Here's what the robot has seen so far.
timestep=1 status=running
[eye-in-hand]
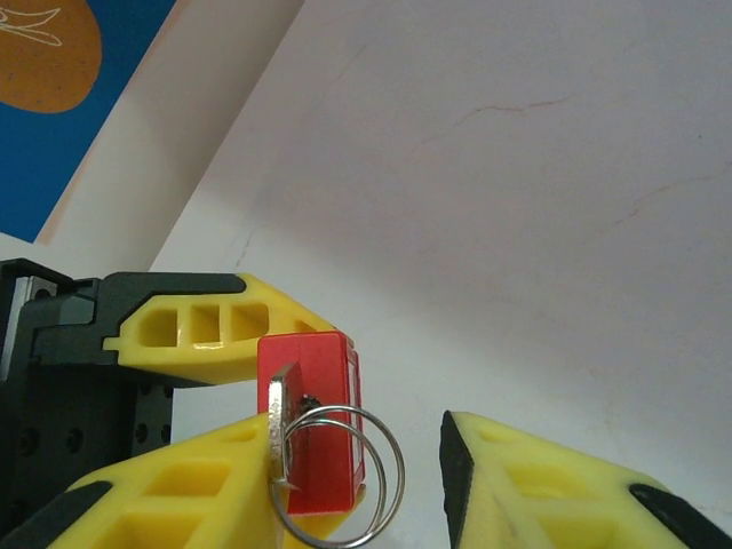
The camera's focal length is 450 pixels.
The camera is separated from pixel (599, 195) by 0.28 m.
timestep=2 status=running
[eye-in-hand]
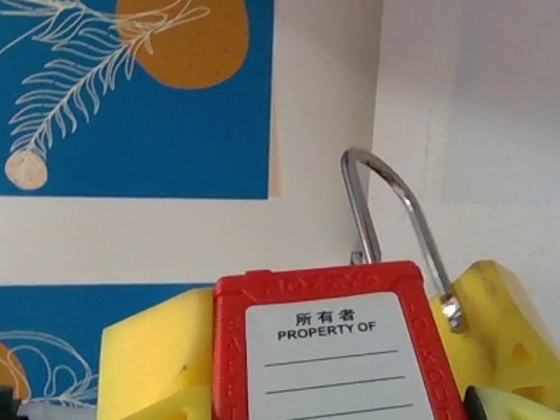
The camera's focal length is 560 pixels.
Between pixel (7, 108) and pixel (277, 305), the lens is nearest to pixel (277, 305).
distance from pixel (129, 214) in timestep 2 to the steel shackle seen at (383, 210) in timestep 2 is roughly 0.34 m
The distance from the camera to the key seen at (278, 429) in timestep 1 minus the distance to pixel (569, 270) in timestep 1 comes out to -0.19 m.
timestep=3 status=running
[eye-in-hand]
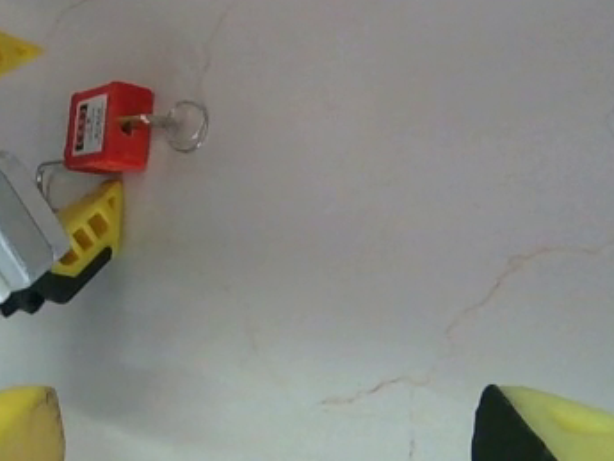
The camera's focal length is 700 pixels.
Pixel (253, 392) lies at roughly 0.26 m from the camera.
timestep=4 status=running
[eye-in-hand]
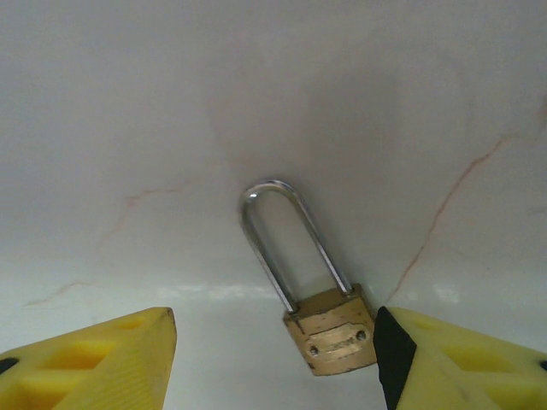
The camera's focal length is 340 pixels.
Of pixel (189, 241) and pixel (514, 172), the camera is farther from pixel (189, 241).
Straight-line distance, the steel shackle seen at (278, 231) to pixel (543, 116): 0.09 m.
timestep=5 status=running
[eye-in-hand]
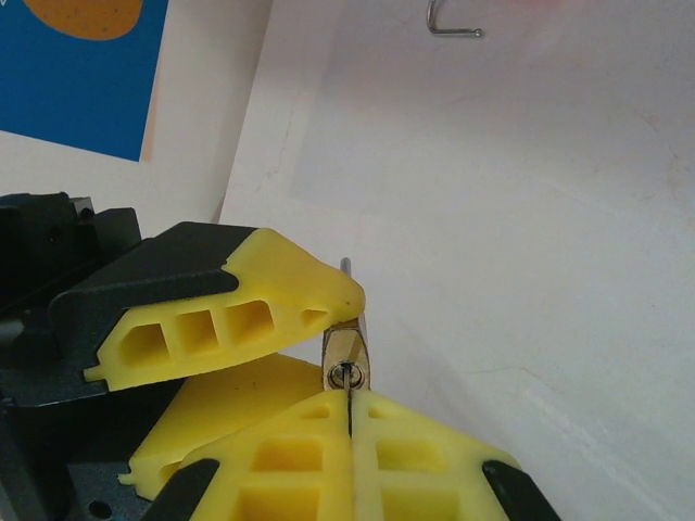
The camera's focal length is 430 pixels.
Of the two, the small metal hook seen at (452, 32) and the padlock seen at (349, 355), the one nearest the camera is the padlock.
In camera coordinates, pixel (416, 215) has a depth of 0.26 m.
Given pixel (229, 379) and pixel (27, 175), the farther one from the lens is pixel (27, 175).
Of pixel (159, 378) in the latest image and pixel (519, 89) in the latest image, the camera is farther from pixel (519, 89) in the latest image.
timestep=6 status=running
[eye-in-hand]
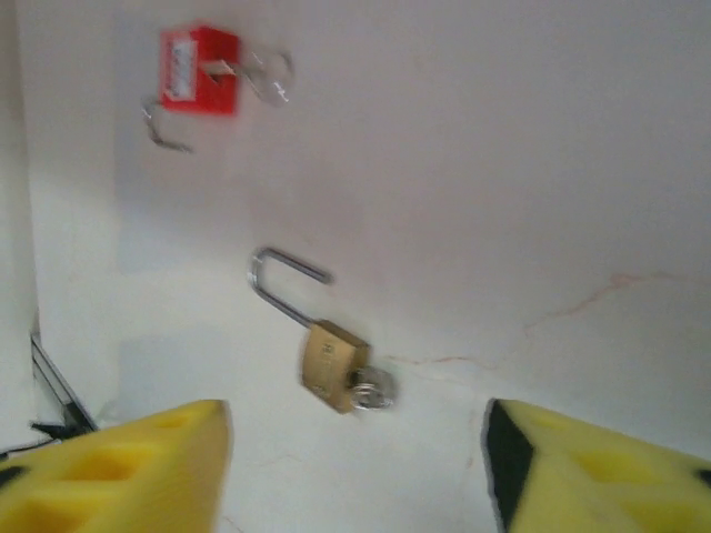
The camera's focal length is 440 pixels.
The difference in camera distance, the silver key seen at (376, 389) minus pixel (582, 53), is 0.06 m.
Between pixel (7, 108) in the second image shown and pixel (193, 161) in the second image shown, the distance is 0.23 m.
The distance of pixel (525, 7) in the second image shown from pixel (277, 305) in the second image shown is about 0.32 m.
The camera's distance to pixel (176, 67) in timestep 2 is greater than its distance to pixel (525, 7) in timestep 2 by 0.37 m.
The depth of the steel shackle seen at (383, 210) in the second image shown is 0.66 m.
